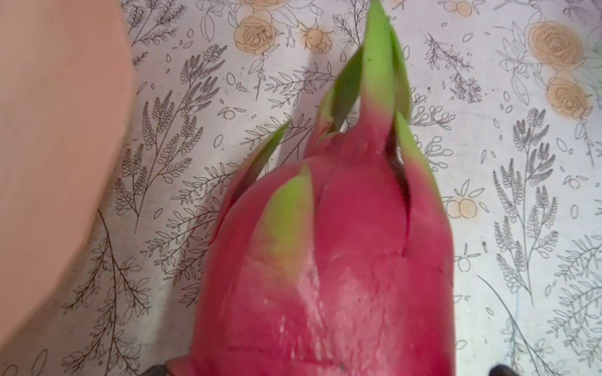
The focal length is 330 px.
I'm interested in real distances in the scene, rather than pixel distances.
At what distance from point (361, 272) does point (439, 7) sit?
0.671 ft

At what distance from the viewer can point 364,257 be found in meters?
0.083

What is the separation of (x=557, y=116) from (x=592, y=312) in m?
0.105

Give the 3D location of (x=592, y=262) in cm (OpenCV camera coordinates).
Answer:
(15.1, 3.6, 15.4)

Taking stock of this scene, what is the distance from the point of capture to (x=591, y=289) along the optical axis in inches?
5.88

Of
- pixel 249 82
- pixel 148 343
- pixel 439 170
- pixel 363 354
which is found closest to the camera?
pixel 363 354

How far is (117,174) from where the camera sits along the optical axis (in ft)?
0.596

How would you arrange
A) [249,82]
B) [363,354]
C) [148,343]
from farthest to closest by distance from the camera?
[249,82] → [148,343] → [363,354]

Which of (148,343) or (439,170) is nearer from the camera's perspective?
(148,343)

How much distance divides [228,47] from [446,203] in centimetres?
15.5

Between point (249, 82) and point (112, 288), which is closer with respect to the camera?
point (112, 288)

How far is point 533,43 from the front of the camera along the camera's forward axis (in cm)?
20.1

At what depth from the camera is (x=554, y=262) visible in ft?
0.508

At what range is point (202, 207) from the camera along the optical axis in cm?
17.2

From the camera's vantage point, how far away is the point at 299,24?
212 millimetres

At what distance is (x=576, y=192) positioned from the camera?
167 mm

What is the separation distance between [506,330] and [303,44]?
0.186 m

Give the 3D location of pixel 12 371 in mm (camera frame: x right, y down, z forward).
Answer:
(-121, 73, 152)

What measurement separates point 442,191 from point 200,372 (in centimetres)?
14.0

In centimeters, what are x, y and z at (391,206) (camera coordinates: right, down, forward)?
(2.7, 0.5, 9.3)

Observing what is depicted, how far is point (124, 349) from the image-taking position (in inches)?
5.98

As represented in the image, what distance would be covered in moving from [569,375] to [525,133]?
0.119 metres

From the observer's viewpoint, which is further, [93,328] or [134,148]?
[134,148]
